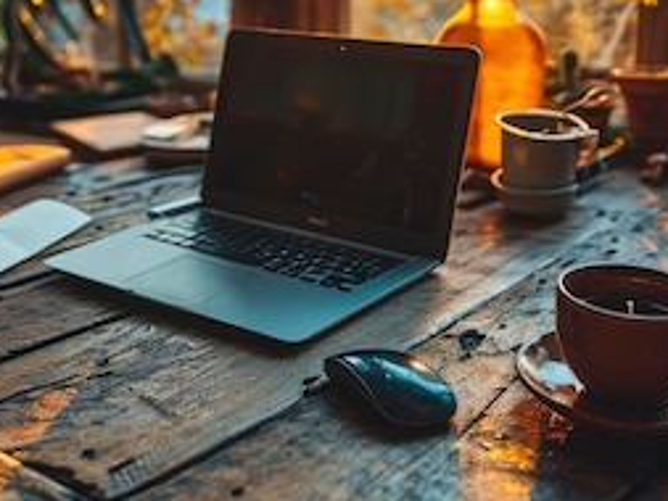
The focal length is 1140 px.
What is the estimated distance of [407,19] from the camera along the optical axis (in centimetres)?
213

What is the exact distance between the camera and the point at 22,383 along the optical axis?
37.2 inches

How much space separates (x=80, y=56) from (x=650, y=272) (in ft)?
6.59

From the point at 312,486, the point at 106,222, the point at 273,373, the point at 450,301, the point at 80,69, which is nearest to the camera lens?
the point at 312,486

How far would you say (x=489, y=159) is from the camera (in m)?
1.70

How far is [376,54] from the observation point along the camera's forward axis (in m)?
1.34

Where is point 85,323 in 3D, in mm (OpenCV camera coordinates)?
(-236, 69, 1089)

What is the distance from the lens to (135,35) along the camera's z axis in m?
2.41

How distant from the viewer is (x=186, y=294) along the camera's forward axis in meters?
1.13

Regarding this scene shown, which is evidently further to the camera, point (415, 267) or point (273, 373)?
point (415, 267)

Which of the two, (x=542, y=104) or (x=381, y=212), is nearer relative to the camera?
(x=381, y=212)

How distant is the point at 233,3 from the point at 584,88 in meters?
0.79

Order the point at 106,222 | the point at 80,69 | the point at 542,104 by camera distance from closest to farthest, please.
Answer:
the point at 106,222 < the point at 542,104 < the point at 80,69

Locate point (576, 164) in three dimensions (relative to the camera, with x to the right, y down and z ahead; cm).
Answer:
(33, -12, 153)

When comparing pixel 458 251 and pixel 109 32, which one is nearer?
pixel 458 251

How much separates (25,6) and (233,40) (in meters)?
1.17

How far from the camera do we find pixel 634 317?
0.81 meters

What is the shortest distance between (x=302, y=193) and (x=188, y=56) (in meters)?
1.20

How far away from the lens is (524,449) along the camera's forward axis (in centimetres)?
82

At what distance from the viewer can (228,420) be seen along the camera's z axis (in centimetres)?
87

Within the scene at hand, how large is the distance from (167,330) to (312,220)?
32cm

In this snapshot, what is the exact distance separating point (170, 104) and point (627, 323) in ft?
5.01

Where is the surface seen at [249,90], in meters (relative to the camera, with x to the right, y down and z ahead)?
(-0.11, -0.20, 1.45)
